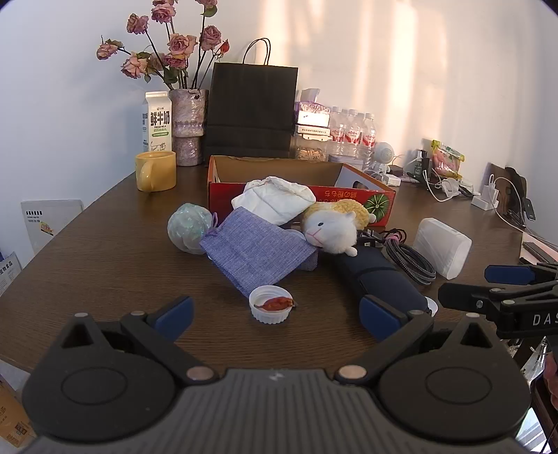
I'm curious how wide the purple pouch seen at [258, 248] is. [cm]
About 9.5 cm across.

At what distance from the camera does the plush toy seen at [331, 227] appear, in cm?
Approximately 29.9 cm.

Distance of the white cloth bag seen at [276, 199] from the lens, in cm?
Looks like 35.5 cm.

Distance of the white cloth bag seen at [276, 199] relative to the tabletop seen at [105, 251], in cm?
About 25.3 cm.

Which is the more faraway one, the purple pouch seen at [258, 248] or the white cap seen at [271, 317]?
The purple pouch, I'd say.

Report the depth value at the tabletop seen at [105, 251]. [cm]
It's 30.5 cm away.

